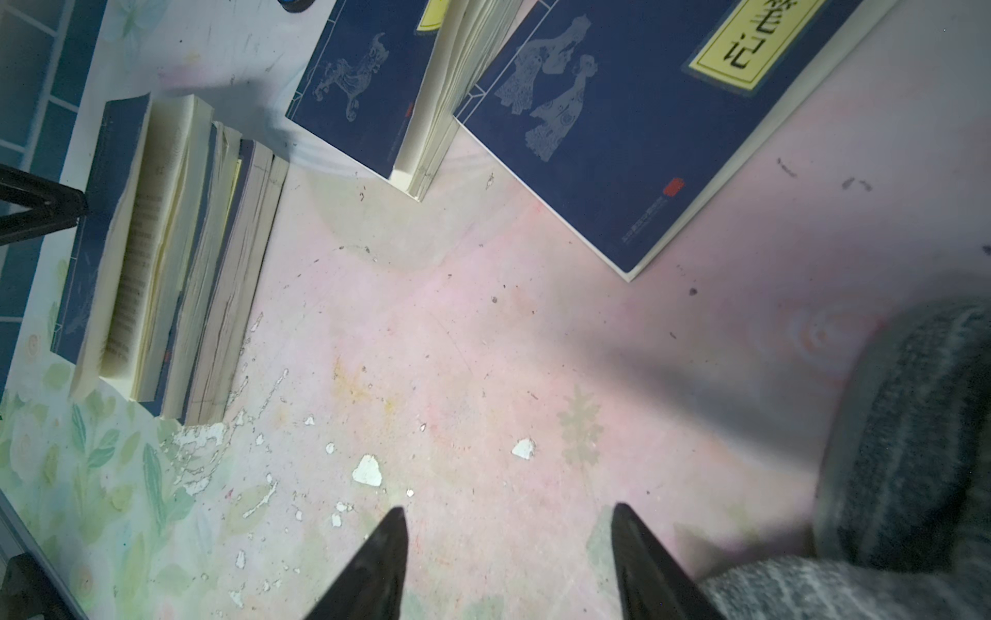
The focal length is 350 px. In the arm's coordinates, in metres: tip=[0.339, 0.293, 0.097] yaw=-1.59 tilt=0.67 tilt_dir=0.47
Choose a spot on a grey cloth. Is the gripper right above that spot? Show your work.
Grey cloth: pixel (903, 498)
Where the gripper would land: (555, 446)
Error right in the picture ≈ 0.123 m
Error up in the picture ≈ -0.004 m
Picture right, in the arm's axes = (cos(yaw), sin(yaw)) = (cos(-1.59), sin(-1.59)) = (-0.019, -1.000)
Picture up, in the arm's axes = (-sin(yaw), cos(yaw)) = (1.000, -0.019)
Move = error right · picture right + error up · picture up = 0.123 · (-0.019, -1.000) + (-0.004) · (1.000, -0.019) = (-0.006, -0.123) m
New position = tip + move = (0.339, 0.293) + (-0.006, -0.123) = (0.333, 0.170) m
Distance to move = √((-0.006)² + (-0.123)²) = 0.123 m
Lined up (within 0.02 m)? 0.123 ≥ 0.02, so no
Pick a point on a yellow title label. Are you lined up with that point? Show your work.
Yellow title label: pixel (762, 27)
Where the gripper would land: (555, 446)
Error right in the picture ≈ 0.088 m
Error up in the picture ≈ 0.163 m
Picture right, in the arm's axes = (cos(yaw), sin(yaw)) = (cos(-1.59), sin(-1.59)) = (-0.019, -1.000)
Picture up, in the arm's axes = (-sin(yaw), cos(yaw)) = (1.000, -0.019)
Move = error right · picture right + error up · picture up = 0.088 · (-0.019, -1.000) + 0.163 · (1.000, -0.019) = (0.161, -0.091) m
New position = tip + move = (0.339, 0.293) + (0.161, -0.091) = (0.500, 0.202) m
Distance to move = √(0.161² + (-0.091)²) = 0.185 m
Lined up (within 0.02 m)? 0.185 ≥ 0.02, so no
